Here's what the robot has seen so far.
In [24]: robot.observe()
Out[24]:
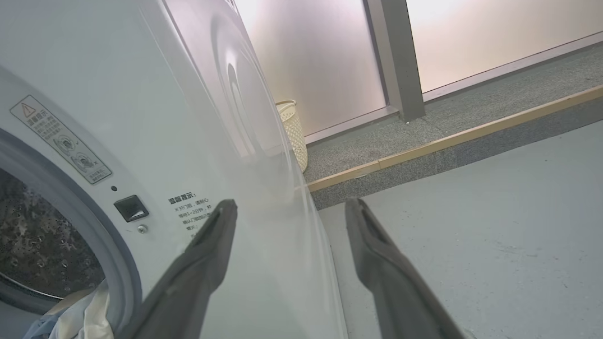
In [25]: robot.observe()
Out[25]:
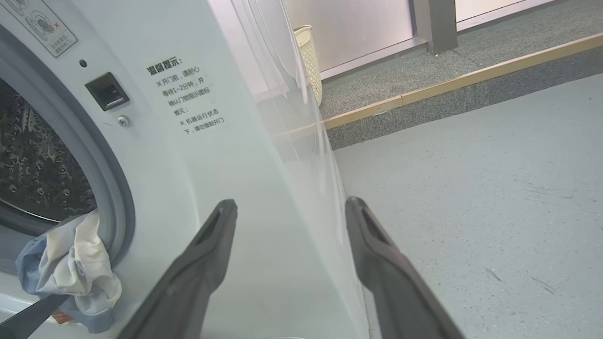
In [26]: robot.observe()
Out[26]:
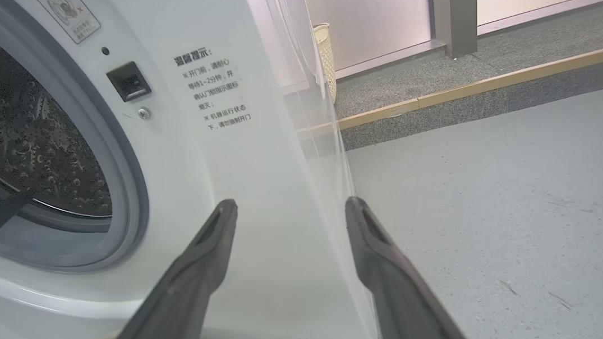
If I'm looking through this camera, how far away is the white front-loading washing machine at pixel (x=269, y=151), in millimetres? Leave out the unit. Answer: 184
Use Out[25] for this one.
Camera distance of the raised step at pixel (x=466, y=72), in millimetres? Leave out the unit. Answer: 805
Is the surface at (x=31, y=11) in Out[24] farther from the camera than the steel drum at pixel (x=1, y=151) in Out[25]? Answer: No.
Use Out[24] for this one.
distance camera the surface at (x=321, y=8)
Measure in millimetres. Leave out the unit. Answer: 1027
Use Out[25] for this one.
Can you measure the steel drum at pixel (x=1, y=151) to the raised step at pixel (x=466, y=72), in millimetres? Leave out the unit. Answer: 1096
